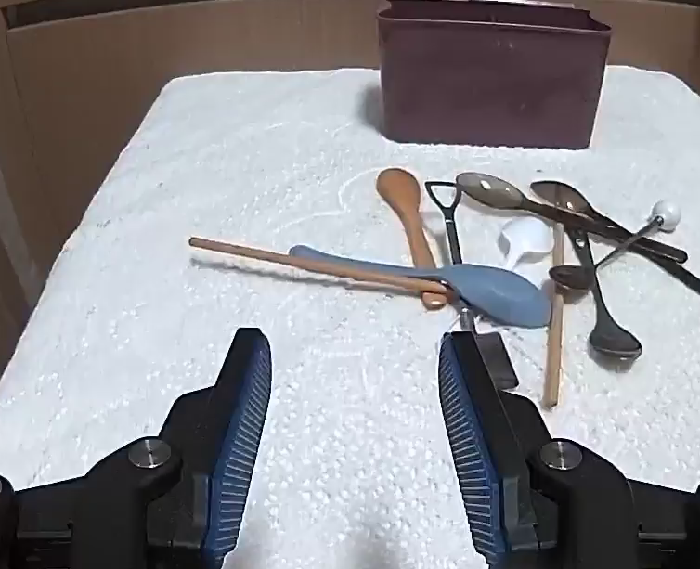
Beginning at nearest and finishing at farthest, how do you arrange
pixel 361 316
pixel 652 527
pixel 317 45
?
pixel 652 527
pixel 361 316
pixel 317 45

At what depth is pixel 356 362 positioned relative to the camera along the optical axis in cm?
28.4

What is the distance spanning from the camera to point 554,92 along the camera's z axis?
0.415m

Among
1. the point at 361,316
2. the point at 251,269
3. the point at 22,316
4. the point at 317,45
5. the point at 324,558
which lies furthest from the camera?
the point at 22,316

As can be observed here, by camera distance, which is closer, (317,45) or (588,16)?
(588,16)

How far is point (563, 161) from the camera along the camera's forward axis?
1.413ft

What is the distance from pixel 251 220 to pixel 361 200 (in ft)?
0.257

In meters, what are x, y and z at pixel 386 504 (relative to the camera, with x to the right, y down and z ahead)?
(0.015, 0.091, 0.224)

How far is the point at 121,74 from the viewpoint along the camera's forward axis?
58.4 cm

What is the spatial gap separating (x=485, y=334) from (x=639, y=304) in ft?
0.324

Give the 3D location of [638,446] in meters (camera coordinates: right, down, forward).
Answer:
(0.131, 0.079, 0.234)

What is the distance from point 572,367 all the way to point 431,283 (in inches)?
3.53

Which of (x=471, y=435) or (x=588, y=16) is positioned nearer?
(x=471, y=435)

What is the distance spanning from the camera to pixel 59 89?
590 millimetres

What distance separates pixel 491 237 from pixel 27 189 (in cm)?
62.1

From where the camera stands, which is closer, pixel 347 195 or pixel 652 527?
pixel 652 527

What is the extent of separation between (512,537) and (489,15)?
1.546ft

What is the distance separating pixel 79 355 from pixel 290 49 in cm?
42.3

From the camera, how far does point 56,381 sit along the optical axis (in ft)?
0.884

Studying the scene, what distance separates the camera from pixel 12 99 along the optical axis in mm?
592

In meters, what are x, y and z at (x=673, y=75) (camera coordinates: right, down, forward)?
(0.391, -0.237, 0.572)

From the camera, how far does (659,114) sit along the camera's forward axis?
0.496 metres

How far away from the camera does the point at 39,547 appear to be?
7.0cm
